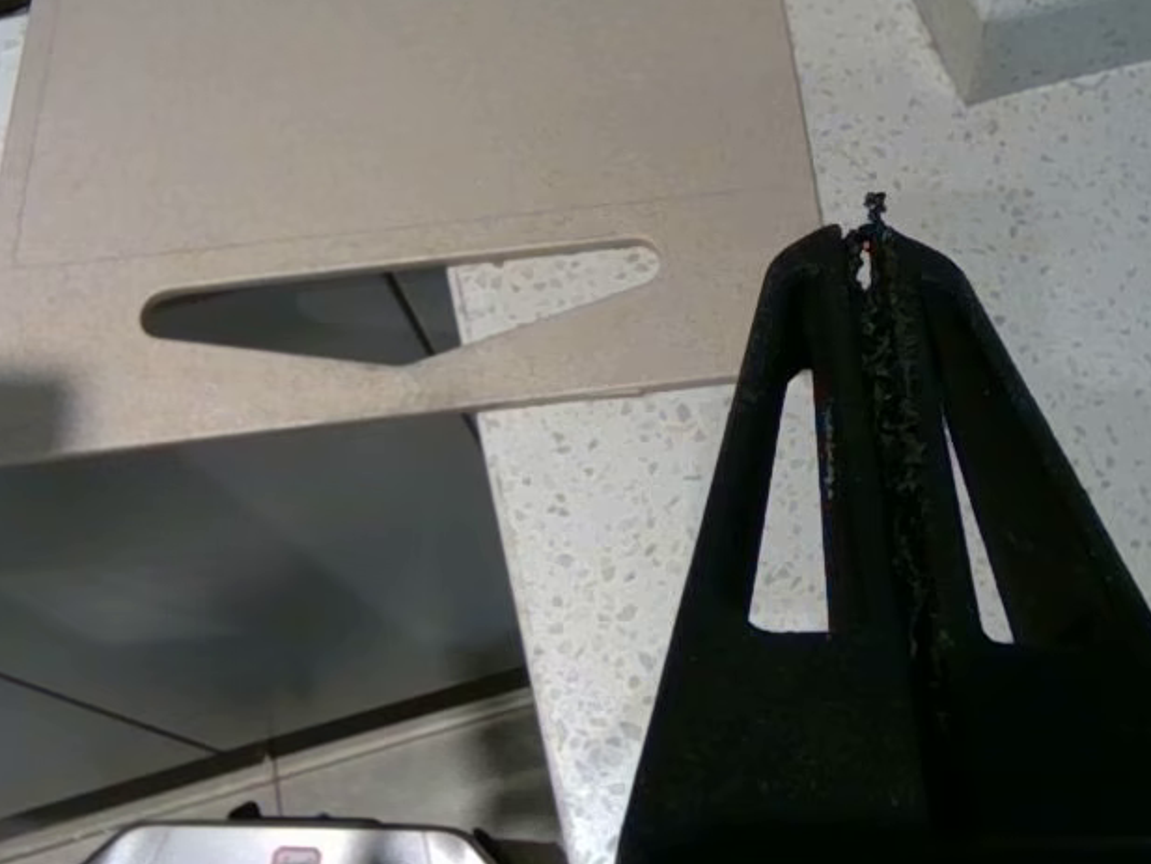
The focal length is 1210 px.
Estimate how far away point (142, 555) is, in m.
0.583
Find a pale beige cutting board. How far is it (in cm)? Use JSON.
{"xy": [407, 53], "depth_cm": 37.9}
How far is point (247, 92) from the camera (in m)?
0.374
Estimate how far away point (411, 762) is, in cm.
109.3
